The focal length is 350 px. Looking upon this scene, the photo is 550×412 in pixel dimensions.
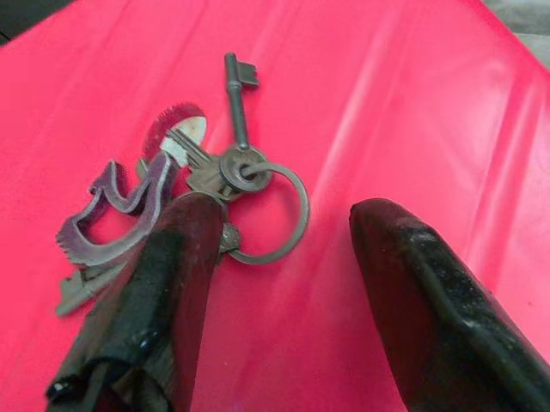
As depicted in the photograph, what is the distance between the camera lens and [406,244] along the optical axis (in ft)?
0.227

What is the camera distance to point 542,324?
9.4 centimetres

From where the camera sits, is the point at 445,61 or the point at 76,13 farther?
the point at 76,13

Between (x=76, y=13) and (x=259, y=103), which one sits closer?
(x=259, y=103)

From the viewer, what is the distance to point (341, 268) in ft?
0.345

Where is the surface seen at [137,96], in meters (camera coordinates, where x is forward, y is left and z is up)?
(0.158, 0.061, 0.047)

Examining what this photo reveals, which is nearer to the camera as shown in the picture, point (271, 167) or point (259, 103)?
point (271, 167)

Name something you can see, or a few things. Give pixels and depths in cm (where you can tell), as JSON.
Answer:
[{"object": "metal ring", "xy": [280, 215]}, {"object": "keys", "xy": [215, 171], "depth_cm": 12.1}, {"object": "purple fob", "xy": [111, 211], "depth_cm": 13.9}]

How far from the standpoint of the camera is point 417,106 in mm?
123

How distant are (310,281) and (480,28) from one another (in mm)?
112

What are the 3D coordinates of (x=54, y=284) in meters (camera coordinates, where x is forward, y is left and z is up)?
(0.128, 0.080, -0.031)

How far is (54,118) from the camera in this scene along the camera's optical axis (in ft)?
0.542

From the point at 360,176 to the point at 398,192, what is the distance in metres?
0.013

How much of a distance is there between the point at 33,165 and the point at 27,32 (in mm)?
87

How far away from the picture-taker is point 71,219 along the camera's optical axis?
0.131 meters

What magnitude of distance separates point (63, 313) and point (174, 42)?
0.124 meters

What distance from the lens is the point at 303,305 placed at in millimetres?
103

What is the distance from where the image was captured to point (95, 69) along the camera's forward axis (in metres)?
0.171
